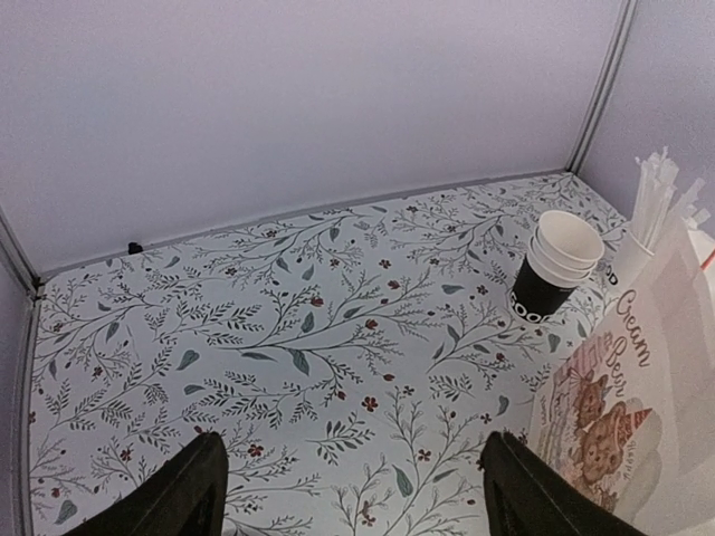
Please report how much more distance separates the camera from point (544, 70) than from point (640, 437).
Something like 44.7 cm.
Please report how much more distance separates the camera from point (558, 414) than from point (663, 434).
Something like 16.0 cm.
Please report how much more distance separates the camera from point (570, 135) than from point (99, 467).
Something like 49.7 cm.
From where this photo was taken, how far away is point (580, 130)?
Depth: 78.6 cm.
For the log: distance between point (99, 467) and point (544, 70)?
My estimate is 92.4 cm.
